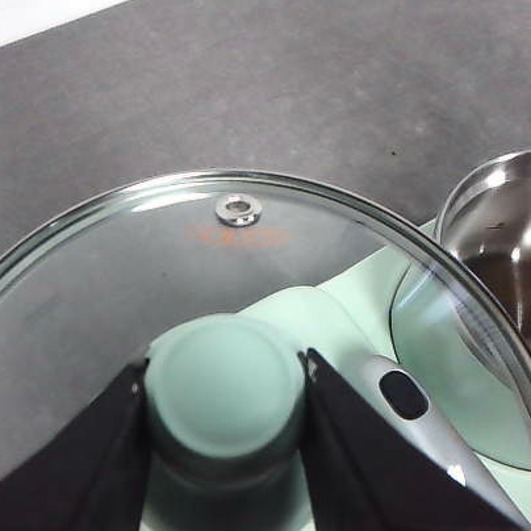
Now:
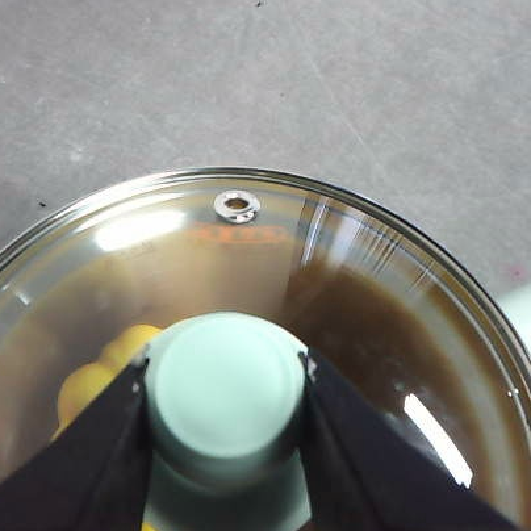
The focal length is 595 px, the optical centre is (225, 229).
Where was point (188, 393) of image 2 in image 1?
moved
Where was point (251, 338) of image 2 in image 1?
moved
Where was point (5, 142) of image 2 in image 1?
[374, 107]
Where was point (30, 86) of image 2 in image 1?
[394, 74]
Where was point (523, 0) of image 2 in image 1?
out of view
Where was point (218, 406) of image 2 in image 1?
moved
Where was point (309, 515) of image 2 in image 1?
moved
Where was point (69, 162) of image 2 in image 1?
[414, 131]
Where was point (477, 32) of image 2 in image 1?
out of view
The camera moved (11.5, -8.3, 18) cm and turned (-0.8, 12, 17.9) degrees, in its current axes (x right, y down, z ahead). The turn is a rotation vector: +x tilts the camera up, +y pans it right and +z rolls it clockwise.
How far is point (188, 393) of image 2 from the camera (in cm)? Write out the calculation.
In image 1: it moved, so can't triangulate
Estimated depth ≈ 10.3 cm
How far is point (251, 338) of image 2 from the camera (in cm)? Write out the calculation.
In image 1: it moved, so can't triangulate
Estimated depth ≈ 10.9 cm
